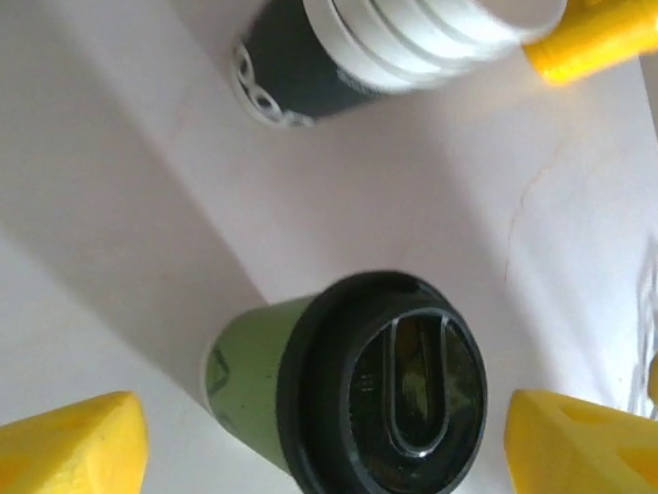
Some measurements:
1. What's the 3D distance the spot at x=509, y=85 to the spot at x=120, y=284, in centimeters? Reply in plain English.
Approximately 35.4 centimetres.
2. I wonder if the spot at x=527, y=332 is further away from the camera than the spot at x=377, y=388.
yes
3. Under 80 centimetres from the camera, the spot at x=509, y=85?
yes
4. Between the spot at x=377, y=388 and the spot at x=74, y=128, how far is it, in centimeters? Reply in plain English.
I get 18.1 centimetres.
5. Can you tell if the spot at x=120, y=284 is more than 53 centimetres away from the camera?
no
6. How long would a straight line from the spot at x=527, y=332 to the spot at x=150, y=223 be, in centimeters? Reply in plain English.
approx 29.9 centimetres
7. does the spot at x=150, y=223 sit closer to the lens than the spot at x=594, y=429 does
no
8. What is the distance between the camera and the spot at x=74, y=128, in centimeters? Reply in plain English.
It's roughly 24.4 centimetres from the lens.
